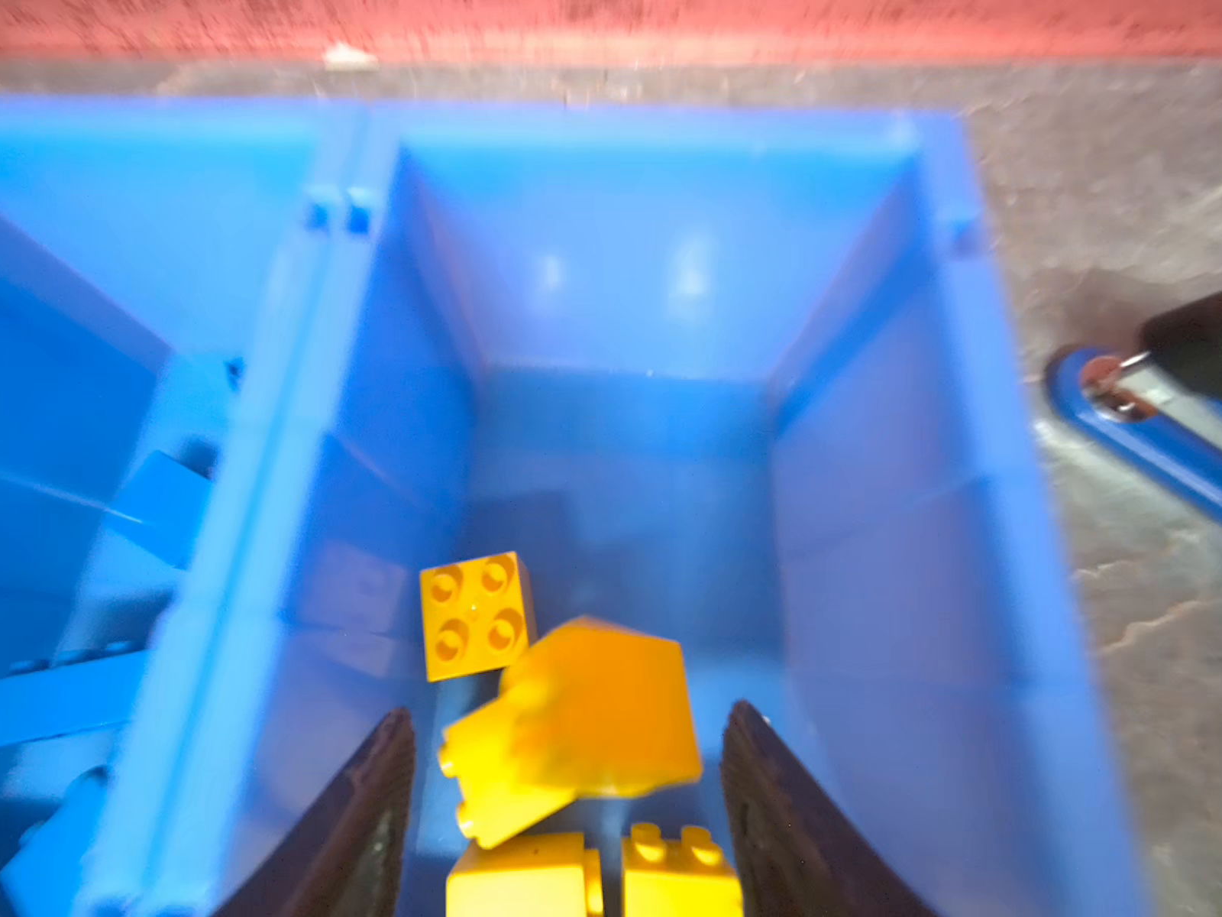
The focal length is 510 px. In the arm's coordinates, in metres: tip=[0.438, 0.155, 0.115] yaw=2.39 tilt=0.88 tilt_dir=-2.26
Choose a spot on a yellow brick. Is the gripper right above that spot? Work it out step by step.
Yellow brick: at (538, 873)
Spot straight below the gripper: (585, 717)
Gap right in the picture ≈ -0.013 m
Gap up in the picture ≈ -0.035 m
Picture right, in the arm's axes = (cos(yaw), sin(yaw)) = (cos(2.39), sin(2.39)) = (-0.731, 0.683)
Picture up, in the arm's axes = (-sin(yaw), cos(yaw)) = (-0.683, -0.731)
Move = gap right × picture right + gap up × picture up = -0.013 × (-0.731, 0.683) + (-0.035) × (-0.683, -0.731) = (0.033, 0.017) m
Goal = tip + move = (0.438, 0.155) + (0.033, 0.017) = (0.471, 0.172) m
Distance to move = √(0.033² + 0.017²) = 0.037 m
Lined up (within 0.02 m)? 0.037 ≥ 0.02, so no
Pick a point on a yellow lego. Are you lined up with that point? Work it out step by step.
Yellow lego: at (476, 594)
Spot straight below the gripper: (585, 717)
Gap right in the picture ≈ -0.032 m
Gap up in the picture ≈ 0.034 m
Picture right, in the arm's axes = (cos(yaw), sin(yaw)) = (cos(2.39), sin(2.39)) = (-0.731, 0.683)
Picture up, in the arm's axes = (-sin(yaw), cos(yaw)) = (-0.683, -0.731)
Move = gap right × picture right + gap up × picture up = -0.032 × (-0.731, 0.683) + 0.034 × (-0.683, -0.731) = (0.000, -0.047) m
Goal = tip + move = (0.438, 0.155) + (0.000, -0.047) = (0.438, 0.108) m
Distance to move = √(0.000² + (-0.047)²) = 0.047 m
Lined up (within 0.02 m)? 0.047 ≥ 0.02, so no
